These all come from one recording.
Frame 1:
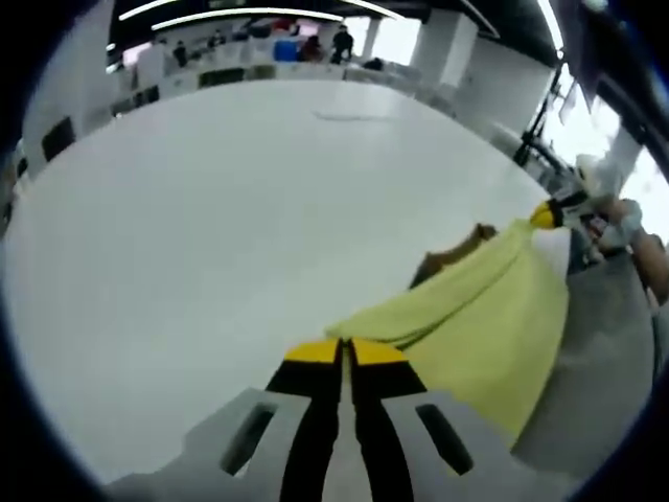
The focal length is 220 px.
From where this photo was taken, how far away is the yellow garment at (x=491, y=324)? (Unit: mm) 166
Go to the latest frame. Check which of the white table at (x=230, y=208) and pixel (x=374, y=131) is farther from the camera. pixel (x=374, y=131)
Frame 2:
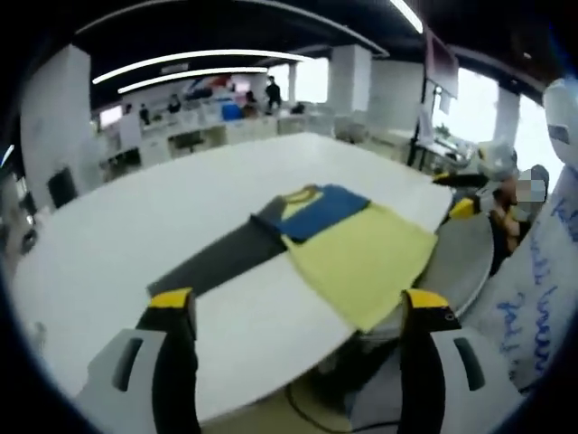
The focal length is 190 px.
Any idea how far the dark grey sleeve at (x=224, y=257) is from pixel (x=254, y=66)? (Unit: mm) 6710
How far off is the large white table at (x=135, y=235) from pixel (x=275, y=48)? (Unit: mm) 6045
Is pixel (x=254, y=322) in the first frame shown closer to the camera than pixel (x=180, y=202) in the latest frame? Yes
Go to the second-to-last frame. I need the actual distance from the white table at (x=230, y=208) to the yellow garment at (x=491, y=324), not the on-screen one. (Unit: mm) 286
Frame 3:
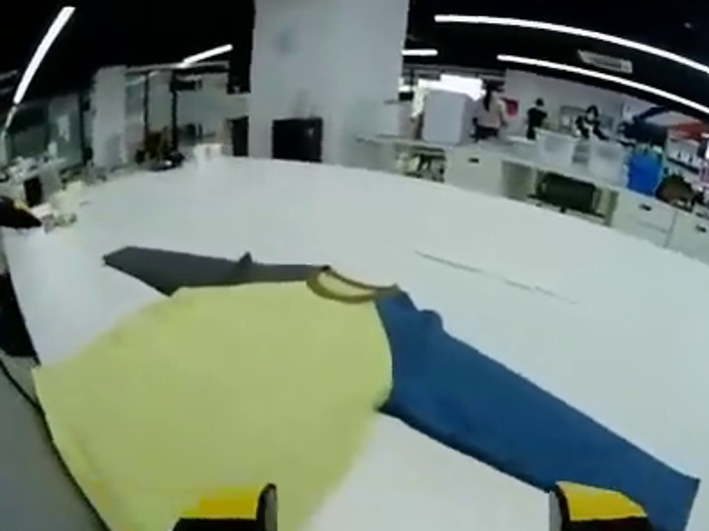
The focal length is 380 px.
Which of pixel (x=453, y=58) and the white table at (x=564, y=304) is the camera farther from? pixel (x=453, y=58)
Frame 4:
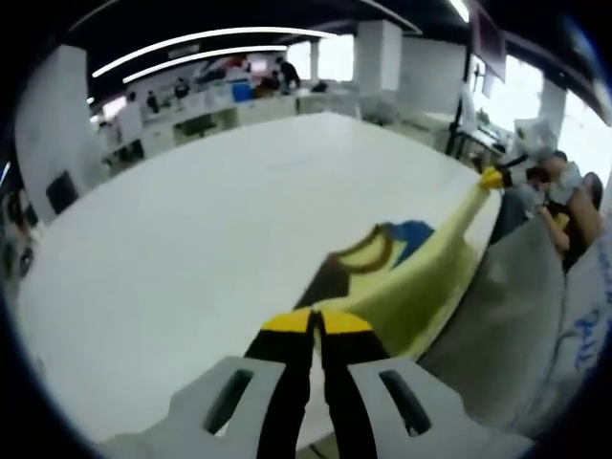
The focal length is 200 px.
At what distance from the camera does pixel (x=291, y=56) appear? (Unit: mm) 4010
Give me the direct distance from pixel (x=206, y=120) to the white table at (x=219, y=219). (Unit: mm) 2989
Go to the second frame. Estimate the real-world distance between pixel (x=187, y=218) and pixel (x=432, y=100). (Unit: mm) 2266
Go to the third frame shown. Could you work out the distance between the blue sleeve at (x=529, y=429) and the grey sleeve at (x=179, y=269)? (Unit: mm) 566
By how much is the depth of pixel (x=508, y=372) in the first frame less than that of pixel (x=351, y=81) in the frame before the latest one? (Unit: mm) 2796
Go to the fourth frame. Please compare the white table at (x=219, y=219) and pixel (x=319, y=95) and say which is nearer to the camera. white table at (x=219, y=219)
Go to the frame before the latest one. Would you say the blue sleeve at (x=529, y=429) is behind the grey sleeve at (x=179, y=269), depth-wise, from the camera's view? No
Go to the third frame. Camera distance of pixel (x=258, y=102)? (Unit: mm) 3259
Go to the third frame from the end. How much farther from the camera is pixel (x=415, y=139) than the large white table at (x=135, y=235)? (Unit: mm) 627
